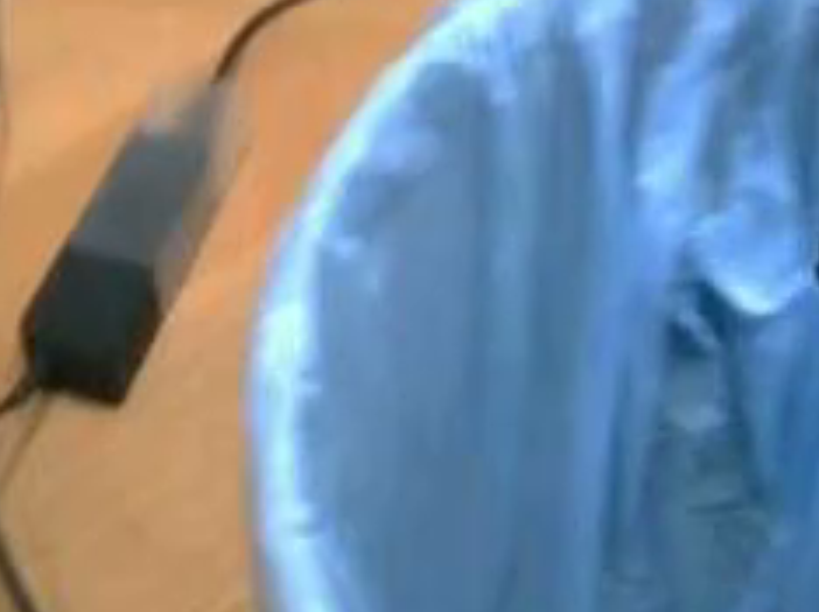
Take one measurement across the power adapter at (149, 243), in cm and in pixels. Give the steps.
Real size ~ 5.8 cm
Edge pixels: (86, 212), (189, 264)
Size in pixels = sqrt((189 - 86)**2 + (264 - 212)**2) = 115 px
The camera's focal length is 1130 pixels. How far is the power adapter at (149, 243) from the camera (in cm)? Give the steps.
Depth = focal length * real size / size in pixels = 1130 * 5.8 / 115 = 57.0 cm
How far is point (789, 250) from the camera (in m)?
0.303
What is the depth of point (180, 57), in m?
0.733
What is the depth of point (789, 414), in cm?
32.3
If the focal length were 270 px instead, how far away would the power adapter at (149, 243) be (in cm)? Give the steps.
Depth = focal length * real size / size in pixels = 270 * 5.8 / 115 = 13.6 cm
